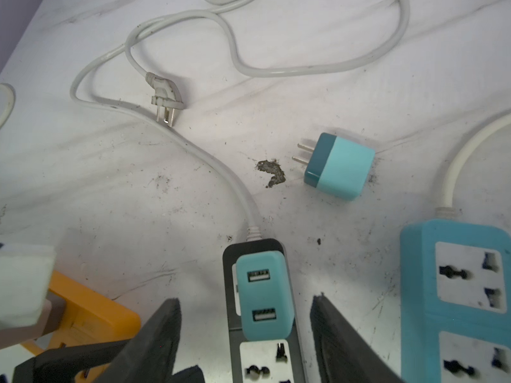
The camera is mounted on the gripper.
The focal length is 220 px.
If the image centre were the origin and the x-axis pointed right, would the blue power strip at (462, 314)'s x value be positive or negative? positive
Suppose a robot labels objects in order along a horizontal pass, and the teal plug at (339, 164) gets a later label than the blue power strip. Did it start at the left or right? right
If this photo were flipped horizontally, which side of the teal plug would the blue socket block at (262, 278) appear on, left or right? right
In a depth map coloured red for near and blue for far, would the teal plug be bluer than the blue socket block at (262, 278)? yes
